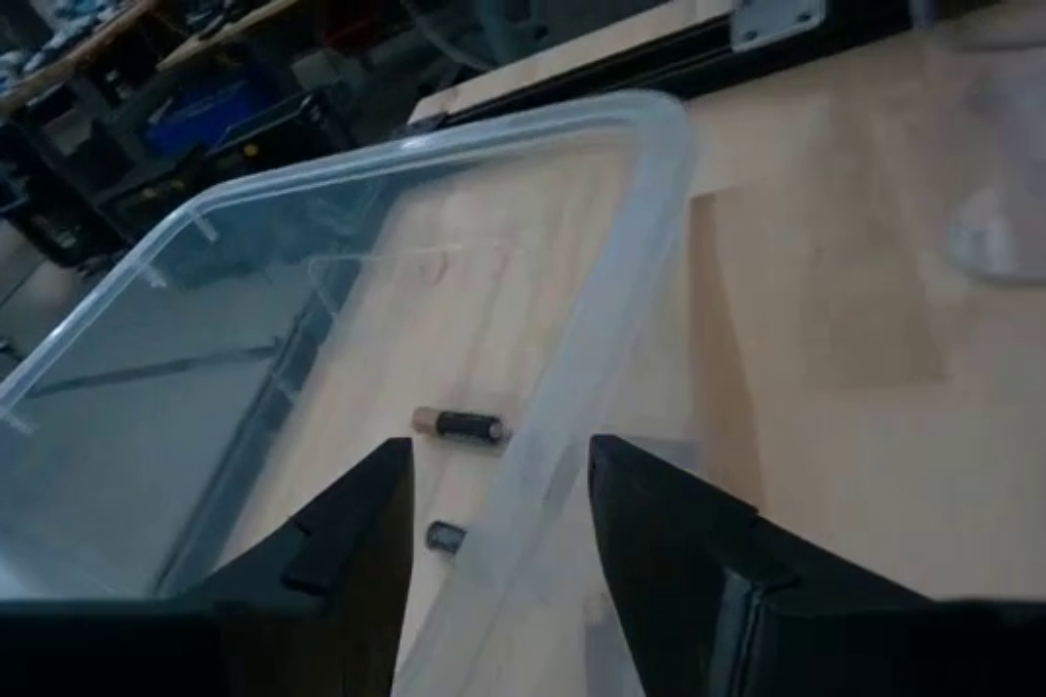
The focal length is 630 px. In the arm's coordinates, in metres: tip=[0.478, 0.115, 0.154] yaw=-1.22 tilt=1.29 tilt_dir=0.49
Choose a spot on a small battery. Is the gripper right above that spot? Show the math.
Small battery: pixel (442, 422)
Going straight down, the gripper lands at: (522, 510)
Offset right in the picture ≈ -0.074 m
Offset up in the picture ≈ 0.169 m
Picture right, in the arm's axes = (cos(yaw), sin(yaw)) = (cos(-1.22), sin(-1.22)) = (0.344, -0.939)
Picture up, in the arm's axes = (-sin(yaw), cos(yaw)) = (0.939, 0.344)
Move = offset right * picture right + offset up * picture up = -0.074 * (0.344, -0.939) + 0.169 * (0.939, 0.344) = (0.133, 0.128) m
New position = tip + move = (0.478, 0.115) + (0.133, 0.128) = (0.611, 0.243) m
Distance to move = sqrt(0.133^2 + 0.128^2) = 0.185 m
Lined up (within 0.02 m)? 0.185 >= 0.02, so no
